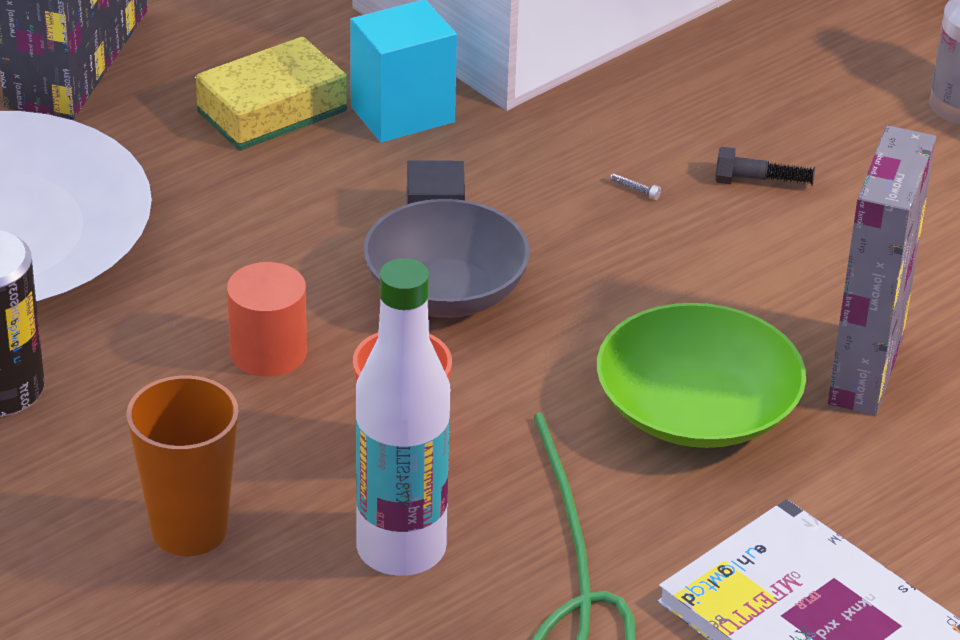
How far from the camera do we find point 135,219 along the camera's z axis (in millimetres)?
2028

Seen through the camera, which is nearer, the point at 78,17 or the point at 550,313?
the point at 550,313

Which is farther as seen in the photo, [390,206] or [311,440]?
[390,206]

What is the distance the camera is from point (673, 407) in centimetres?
190.5

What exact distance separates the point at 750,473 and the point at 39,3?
2.228 ft

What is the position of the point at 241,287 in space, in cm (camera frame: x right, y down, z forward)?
(-16.9, -2.3, 190.6)

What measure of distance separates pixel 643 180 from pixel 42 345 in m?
0.495

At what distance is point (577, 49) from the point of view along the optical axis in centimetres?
224.4

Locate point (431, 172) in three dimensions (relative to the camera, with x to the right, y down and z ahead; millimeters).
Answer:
(-37, -112, 2047)

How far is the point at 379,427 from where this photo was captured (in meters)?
1.696

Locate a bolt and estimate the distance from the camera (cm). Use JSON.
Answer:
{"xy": [637, 186], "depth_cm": 210.1}

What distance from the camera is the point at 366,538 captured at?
69.56 inches

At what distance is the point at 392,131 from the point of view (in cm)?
214.6

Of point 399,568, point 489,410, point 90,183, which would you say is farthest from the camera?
point 90,183

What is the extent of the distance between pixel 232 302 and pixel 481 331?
0.191 metres

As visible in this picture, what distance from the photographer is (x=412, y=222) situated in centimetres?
202.6

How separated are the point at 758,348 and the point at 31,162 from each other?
0.594 metres

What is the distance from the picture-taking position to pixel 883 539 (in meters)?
1.813

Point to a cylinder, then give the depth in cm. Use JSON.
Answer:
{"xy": [267, 318], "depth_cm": 189.1}
